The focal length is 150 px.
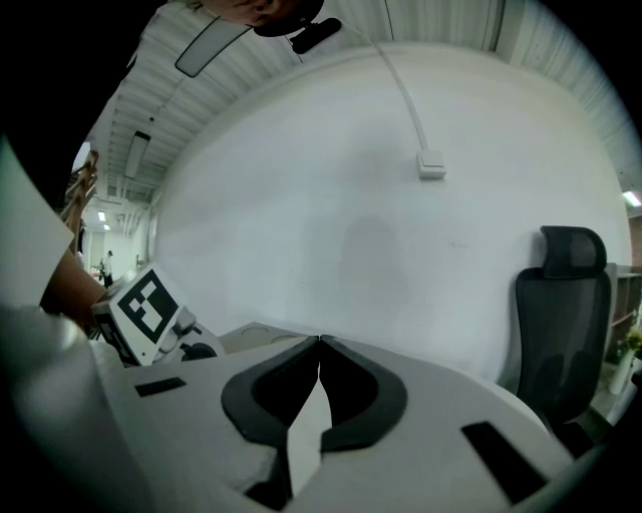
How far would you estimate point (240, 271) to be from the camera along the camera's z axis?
27.59 inches

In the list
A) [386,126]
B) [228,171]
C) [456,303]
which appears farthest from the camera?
[228,171]

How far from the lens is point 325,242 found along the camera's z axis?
53.0 centimetres

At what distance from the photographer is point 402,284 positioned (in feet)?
1.40

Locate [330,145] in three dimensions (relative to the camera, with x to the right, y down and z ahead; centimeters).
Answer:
(3.8, -46.8, 53.1)

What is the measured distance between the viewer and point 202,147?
1054mm

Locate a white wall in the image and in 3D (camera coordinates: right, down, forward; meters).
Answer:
[381,200], at (0.198, -0.194, 0.457)

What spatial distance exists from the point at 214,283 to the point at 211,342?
2.631 feet

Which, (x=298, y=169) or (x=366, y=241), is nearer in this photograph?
(x=366, y=241)

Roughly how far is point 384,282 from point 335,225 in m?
0.25

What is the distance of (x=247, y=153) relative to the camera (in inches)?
28.91

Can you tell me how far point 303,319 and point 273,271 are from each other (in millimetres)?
232

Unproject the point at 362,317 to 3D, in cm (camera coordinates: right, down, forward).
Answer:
(13.6, 18.7, 47.0)

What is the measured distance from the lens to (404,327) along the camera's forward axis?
0.42 metres

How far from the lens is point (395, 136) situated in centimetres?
43.1

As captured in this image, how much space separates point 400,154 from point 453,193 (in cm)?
22.2

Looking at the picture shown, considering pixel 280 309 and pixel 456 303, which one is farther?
pixel 280 309

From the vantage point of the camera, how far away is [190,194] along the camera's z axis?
3.403 feet
